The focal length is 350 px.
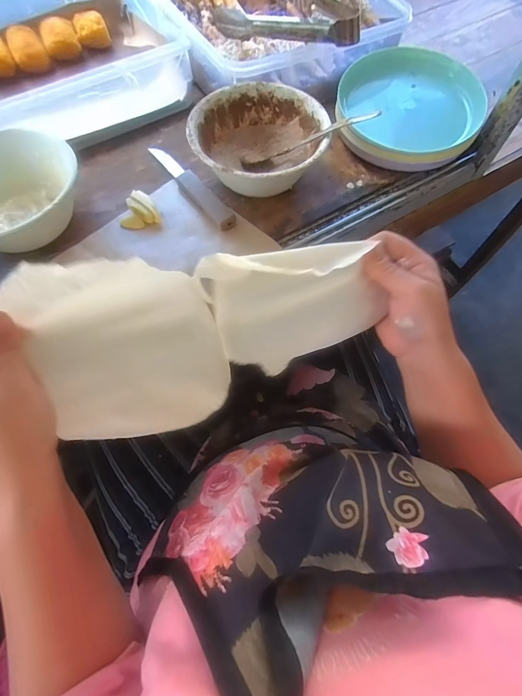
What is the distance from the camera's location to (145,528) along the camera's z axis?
449 millimetres

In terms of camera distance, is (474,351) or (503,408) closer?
(503,408)

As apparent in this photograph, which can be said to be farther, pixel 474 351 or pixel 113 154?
pixel 474 351

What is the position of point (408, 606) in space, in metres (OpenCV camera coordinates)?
(0.085, 0.150, 0.202)

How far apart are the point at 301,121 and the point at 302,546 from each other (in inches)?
17.74

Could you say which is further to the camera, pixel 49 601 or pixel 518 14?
pixel 518 14

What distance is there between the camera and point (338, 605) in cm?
21.2

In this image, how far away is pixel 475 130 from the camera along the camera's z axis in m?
0.427

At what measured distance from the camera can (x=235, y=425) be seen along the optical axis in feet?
1.708

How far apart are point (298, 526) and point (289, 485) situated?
0.040m

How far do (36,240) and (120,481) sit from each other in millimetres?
323

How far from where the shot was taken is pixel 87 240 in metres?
0.395

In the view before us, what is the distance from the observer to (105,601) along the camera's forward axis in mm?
276

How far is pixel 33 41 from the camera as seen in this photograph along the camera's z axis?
0.502 meters

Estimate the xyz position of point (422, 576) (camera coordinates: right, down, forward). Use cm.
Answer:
(9.2, 12.9, 19.8)

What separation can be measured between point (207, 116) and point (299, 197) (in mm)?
141

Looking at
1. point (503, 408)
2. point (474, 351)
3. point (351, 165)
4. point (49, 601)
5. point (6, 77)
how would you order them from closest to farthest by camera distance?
point (49, 601)
point (351, 165)
point (6, 77)
point (503, 408)
point (474, 351)

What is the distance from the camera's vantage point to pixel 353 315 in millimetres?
312

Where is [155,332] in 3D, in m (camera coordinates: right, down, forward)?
(-0.080, -0.012, 0.265)

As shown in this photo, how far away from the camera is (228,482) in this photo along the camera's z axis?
333mm

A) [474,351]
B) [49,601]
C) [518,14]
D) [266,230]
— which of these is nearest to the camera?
[49,601]

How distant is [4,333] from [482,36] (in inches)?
36.63

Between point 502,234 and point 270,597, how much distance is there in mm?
1124
